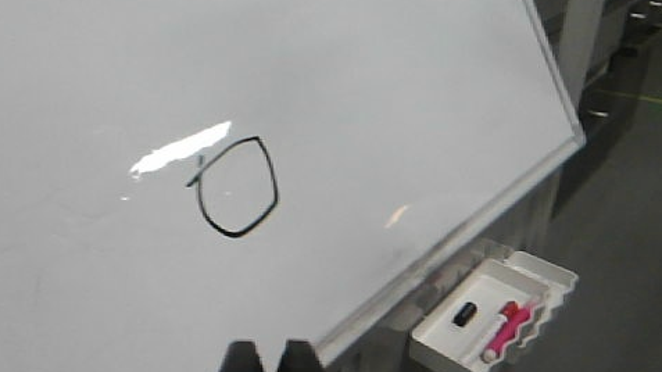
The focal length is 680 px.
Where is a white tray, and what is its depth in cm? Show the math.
Location: (496, 317)
Opposite edges: (461, 283), (522, 347)
Apparent size = sqrt((522 - 461)**2 + (347 - 283)**2) = 88 px
Physical size ~ 9.7 cm
Distance from the camera = focal length * physical size / apparent size = 680 * 9.7 / 88 = 75.0 cm
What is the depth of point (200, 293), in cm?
42.5
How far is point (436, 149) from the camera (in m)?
0.641
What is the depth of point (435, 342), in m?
0.721
